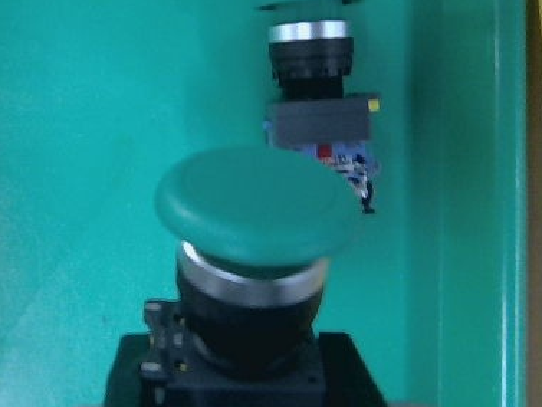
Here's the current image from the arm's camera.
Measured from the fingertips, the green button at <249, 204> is 0.059 metres away.
